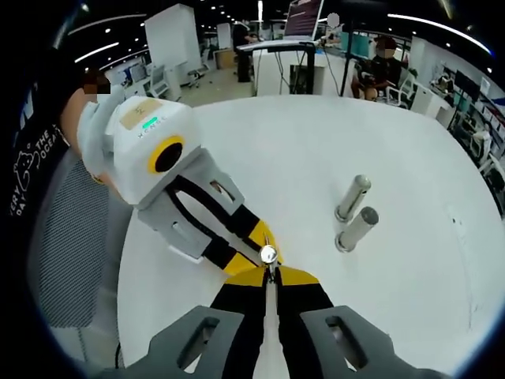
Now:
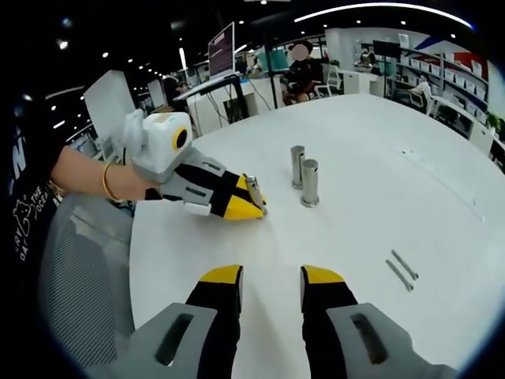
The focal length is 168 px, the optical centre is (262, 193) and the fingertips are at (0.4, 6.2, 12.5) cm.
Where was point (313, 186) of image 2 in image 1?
[359, 239]
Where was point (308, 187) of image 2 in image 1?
[353, 232]
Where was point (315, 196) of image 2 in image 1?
[353, 243]
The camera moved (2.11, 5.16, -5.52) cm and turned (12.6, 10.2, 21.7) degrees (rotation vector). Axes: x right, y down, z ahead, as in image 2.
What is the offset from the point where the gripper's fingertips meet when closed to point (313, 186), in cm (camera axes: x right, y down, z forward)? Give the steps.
In image 1: (359, 239)
Lens distortion: significant, but it mostly cancels in the depth
With the camera's turn undone = (359, 239) rotated by (-12.6, -10.2, -21.7) degrees = (344, 241)
Shift in y = 241 - 186 = 55 px
Pixels from centre = 241 - 193 = 48 px
Depth = (focal length * move down - pixels from centre * move ahead) / shift = (168 * 5.16 - 48 * (-5.52)) / 55 = (866.88 - (-264.96)) / 55 = 1131.84 / 55 = 20.6 cm
Right of the camera ≈ 6.5 cm
Down from the camera ≈ -0.8 cm
Offset = (right, down, depth) - fingertips = (6.5, -0.8, 20.6) - (0.4, 6.2, 12.5) = (6.1, -7.0, 8.1) cm
Is that point where the fingertips would close? no
